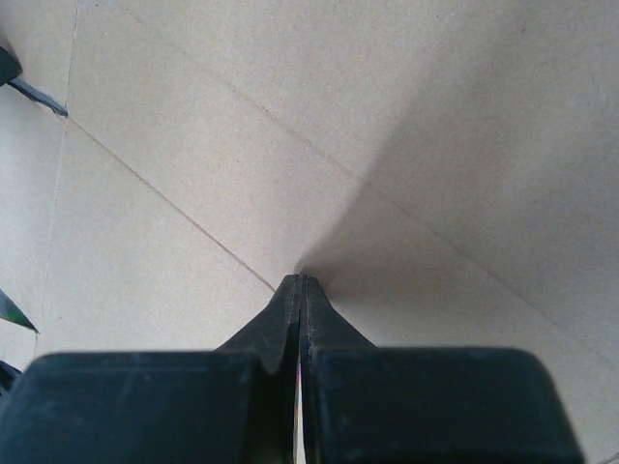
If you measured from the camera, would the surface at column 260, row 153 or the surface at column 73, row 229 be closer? the surface at column 260, row 153
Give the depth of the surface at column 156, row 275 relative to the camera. 19 centimetres
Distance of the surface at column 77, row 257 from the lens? 22 centimetres
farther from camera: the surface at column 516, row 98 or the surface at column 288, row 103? the surface at column 288, row 103
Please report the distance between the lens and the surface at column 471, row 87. 10 centimetres
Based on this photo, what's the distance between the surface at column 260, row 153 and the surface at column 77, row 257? 14 centimetres
